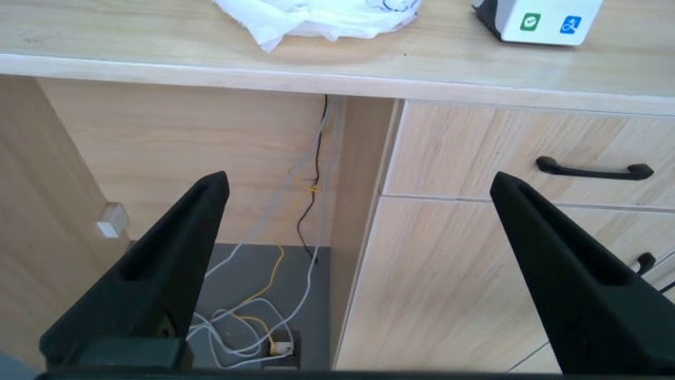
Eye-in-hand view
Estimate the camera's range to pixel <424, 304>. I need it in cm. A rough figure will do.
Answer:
about 62 centimeters
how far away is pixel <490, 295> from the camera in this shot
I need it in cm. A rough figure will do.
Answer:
about 61 centimeters
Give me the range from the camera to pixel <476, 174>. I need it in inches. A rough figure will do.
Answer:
about 16 inches
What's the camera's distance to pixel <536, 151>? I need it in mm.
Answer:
about 389 millimeters
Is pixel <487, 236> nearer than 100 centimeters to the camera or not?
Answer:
yes
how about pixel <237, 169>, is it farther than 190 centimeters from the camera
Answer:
no
